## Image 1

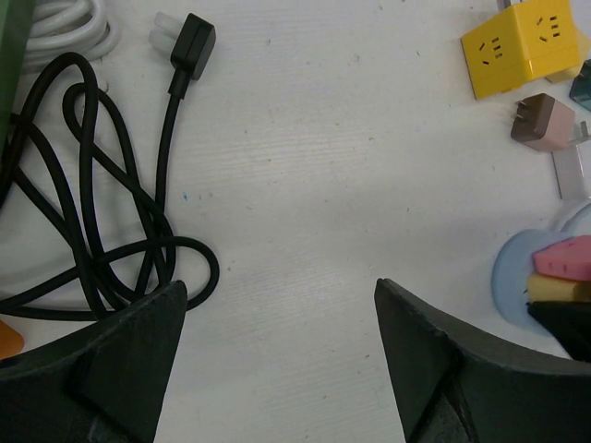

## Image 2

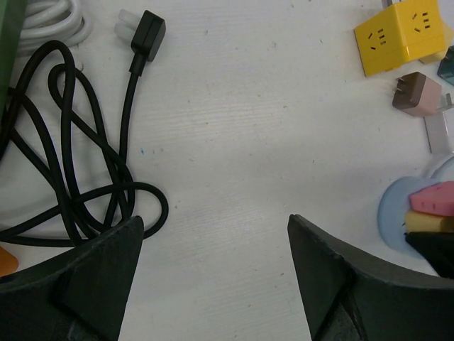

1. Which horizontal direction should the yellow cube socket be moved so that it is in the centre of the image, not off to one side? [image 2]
left
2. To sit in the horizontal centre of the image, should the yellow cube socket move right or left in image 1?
left
